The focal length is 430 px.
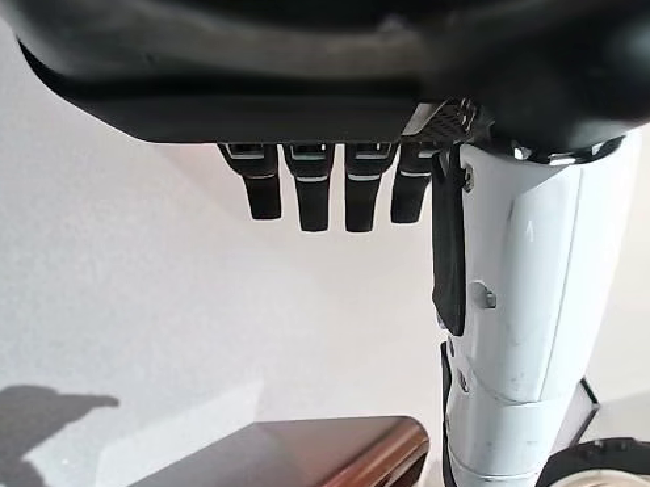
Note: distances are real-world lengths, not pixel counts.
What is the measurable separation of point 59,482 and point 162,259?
34.0cm

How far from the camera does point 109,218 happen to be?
699mm

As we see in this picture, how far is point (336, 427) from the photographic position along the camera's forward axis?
561mm

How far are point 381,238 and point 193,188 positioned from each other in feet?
1.83

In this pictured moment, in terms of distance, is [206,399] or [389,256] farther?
[389,256]

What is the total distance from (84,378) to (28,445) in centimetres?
9.6

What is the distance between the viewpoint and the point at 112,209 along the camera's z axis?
708mm

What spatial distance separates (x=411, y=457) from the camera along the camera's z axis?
47.1cm

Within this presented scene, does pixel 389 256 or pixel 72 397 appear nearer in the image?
pixel 72 397

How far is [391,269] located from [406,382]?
0.31 meters

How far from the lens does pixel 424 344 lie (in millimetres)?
1139

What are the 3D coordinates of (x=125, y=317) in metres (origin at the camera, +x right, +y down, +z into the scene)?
(-0.302, 0.112, 0.651)

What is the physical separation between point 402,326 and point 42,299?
31.16 inches

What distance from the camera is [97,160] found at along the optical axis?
72.5cm

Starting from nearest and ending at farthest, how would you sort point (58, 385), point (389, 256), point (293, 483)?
point (293, 483)
point (58, 385)
point (389, 256)

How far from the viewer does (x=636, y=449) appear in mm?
631

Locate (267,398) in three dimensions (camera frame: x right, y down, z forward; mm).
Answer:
(-103, 277, 753)

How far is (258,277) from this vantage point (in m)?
0.85

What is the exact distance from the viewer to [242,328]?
77.6 centimetres

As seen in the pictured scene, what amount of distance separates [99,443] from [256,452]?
0.21 metres

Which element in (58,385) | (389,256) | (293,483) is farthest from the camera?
(389,256)

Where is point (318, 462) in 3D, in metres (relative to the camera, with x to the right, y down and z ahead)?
(-0.007, 0.234, 0.446)

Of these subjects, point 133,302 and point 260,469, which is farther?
point 133,302
